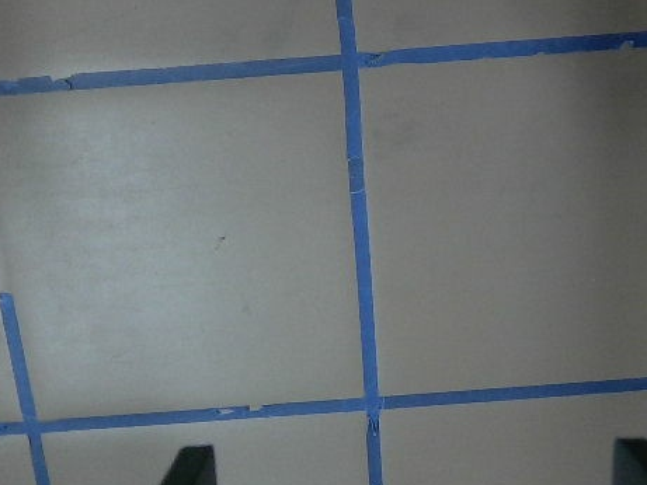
### From pixel (47, 297), how far is pixel (38, 418)? In cm, please. Tell me briefly.
Estimated: 9.3 cm.

### Could you estimate how far pixel (38, 418) is from the camera? In cm, please. Tell me briefly.
48.3 cm, roughly.

### Let me know the depth of pixel (216, 243). In cm, please. Tell me briefly.
About 44.3 cm.

